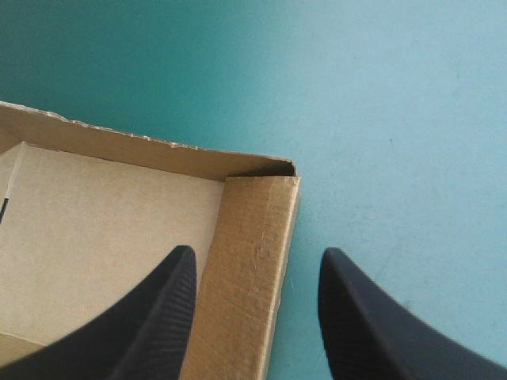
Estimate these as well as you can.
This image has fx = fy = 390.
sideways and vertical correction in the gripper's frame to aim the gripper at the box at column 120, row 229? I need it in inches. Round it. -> left 5, down 4
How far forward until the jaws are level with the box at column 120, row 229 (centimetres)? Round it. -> 20
